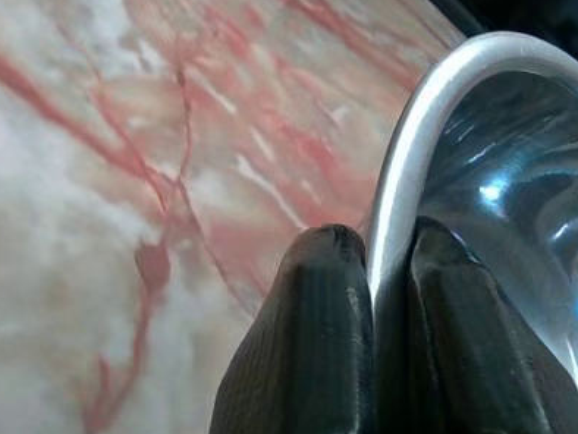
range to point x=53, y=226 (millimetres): 209
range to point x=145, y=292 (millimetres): 215
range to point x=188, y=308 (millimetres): 223
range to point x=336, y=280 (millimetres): 73
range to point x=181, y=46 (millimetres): 335
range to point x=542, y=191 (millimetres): 181
